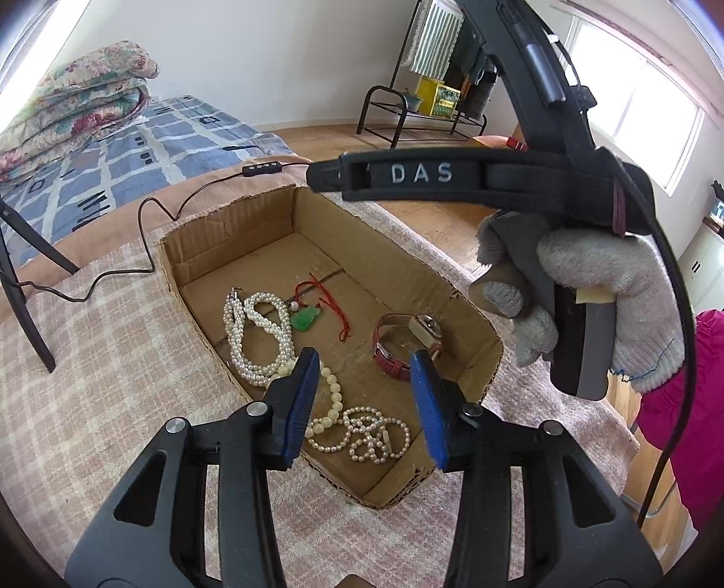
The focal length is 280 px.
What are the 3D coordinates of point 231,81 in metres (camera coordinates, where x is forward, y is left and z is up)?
(1.053, 0.694, 1.076)

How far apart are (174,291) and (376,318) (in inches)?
6.98

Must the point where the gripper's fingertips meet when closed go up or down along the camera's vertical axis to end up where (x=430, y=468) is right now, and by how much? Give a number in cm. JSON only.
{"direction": "down", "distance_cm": 6.3}

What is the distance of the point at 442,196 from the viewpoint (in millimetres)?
84

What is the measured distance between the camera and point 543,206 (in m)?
0.07

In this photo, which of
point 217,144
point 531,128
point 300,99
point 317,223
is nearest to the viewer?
point 531,128

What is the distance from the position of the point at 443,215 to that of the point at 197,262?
1.08 metres

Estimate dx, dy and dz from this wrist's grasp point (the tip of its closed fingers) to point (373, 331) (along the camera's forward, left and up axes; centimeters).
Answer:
(12.0, -0.9, -0.7)

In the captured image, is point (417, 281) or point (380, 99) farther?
point (380, 99)

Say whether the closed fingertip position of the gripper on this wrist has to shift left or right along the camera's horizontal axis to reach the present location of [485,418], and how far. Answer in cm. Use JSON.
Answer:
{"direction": "right", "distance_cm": 3.7}

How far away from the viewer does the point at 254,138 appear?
55.8 centimetres

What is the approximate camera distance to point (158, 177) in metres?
0.38

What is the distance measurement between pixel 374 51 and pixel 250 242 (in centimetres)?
201.1

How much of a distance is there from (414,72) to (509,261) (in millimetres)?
1840

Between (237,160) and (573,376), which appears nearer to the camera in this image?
(573,376)

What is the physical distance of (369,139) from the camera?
167.7 centimetres

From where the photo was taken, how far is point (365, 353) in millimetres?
233

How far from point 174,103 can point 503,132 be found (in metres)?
2.85

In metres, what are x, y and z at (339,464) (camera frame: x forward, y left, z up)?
(0.163, 0.016, -0.123)

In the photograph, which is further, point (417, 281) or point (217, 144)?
point (217, 144)

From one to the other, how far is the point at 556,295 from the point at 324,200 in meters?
0.23

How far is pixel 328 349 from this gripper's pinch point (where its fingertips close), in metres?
0.10

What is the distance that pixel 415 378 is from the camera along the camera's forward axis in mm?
107

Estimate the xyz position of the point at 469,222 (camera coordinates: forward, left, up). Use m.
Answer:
(1.185, -0.484, 0.288)

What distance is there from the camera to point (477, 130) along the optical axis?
2495 millimetres

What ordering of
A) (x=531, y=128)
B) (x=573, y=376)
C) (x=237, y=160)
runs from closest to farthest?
(x=531, y=128) < (x=573, y=376) < (x=237, y=160)

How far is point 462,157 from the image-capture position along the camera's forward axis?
0.08 metres
